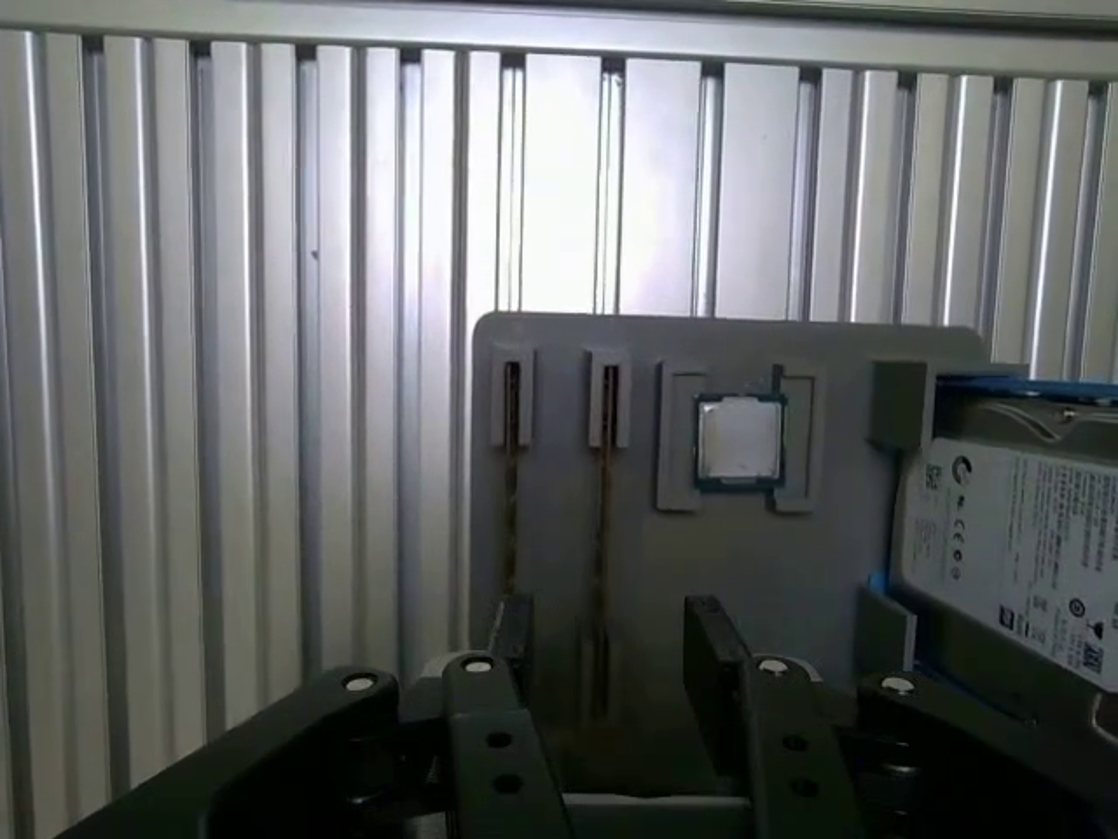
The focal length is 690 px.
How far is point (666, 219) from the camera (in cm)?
27.3
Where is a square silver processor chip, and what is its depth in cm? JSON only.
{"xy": [739, 453], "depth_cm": 26.4}
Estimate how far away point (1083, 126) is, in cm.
27.8
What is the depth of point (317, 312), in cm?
27.3
